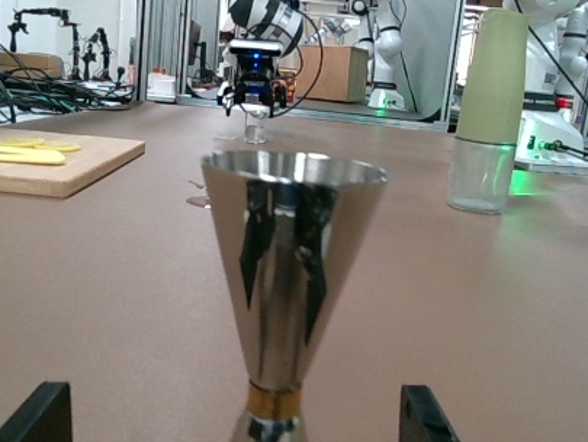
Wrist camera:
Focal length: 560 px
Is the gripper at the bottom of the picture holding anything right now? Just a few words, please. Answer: No, nothing yet
Give me the depth of the spot at pixel [96, 307]. Answer: 0.315 m
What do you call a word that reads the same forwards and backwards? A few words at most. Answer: A palindrome
Tell me the distance from the camera to the spot at pixel [143, 183]. Answer: 0.636 m
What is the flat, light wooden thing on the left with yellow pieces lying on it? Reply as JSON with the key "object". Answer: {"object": "cutting board"}
If you measured from the camera, would the jigger at [283, 335] or the spot at pixel [384, 147] be closer? Answer: the jigger at [283, 335]
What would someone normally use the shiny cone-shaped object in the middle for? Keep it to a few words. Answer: Measuring liquor for drinks
Which of the two, the spot at pixel [90, 402] or the spot at pixel [532, 133], is further from the camera? Answer: the spot at pixel [532, 133]
